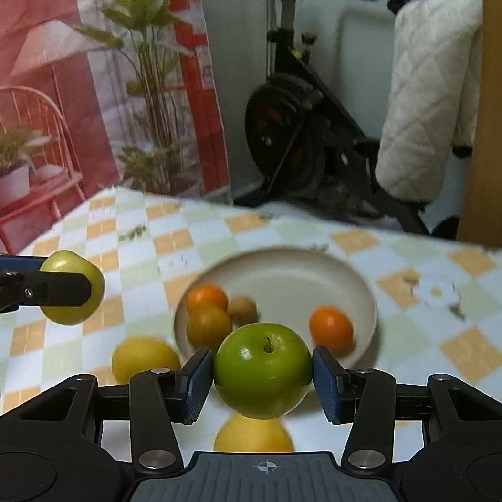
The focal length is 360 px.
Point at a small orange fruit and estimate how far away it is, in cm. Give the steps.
Position in the image: (330, 329)
Endpoints: (309, 319), (353, 339)
Apparent size = √((353 - 309)² + (339 - 319)²) = 48 px
Real size ≈ 4.3 cm
Depth = focal length · real size / apparent size = 360 · 4.3 / 48 = 32.2 cm
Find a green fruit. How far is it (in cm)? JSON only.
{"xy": [261, 367], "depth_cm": 12.8}
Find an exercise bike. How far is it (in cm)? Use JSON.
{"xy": [304, 141], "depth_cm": 122.6}
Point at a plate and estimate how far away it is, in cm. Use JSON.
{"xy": [288, 281], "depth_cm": 39.4}
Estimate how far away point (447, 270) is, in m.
0.387
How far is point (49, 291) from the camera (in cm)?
15.9
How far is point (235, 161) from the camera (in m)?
1.584
